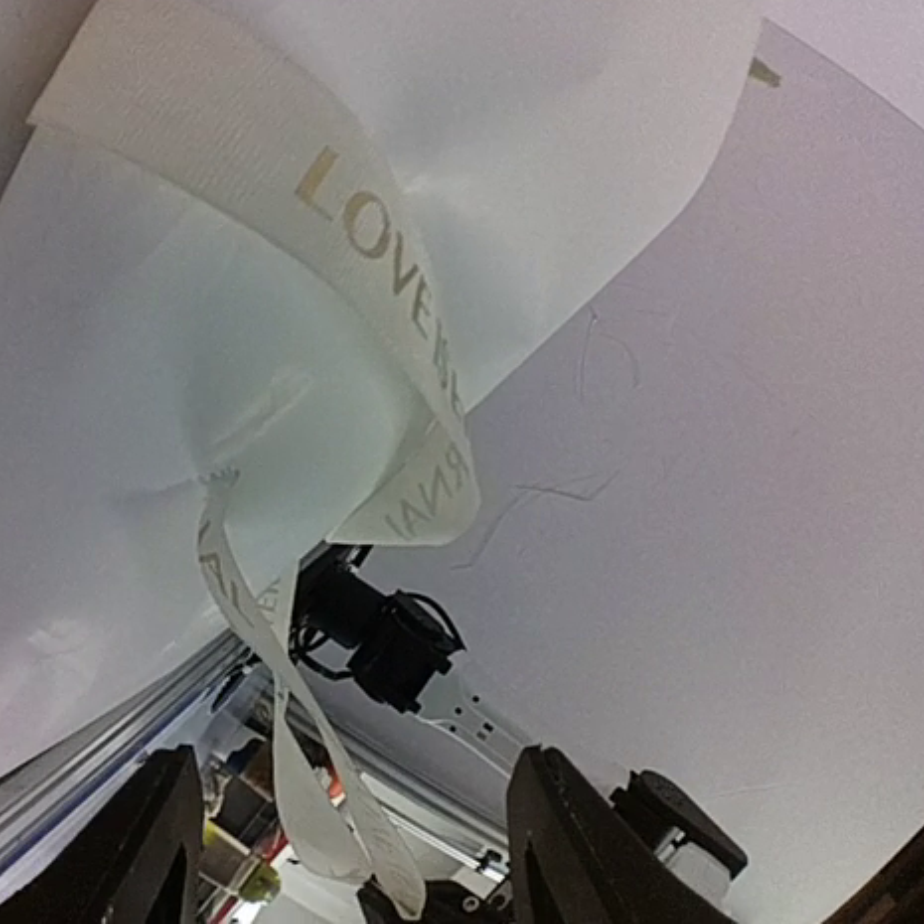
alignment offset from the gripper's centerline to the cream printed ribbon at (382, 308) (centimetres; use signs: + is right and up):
+0.2, +6.3
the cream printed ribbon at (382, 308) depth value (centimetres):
9.2
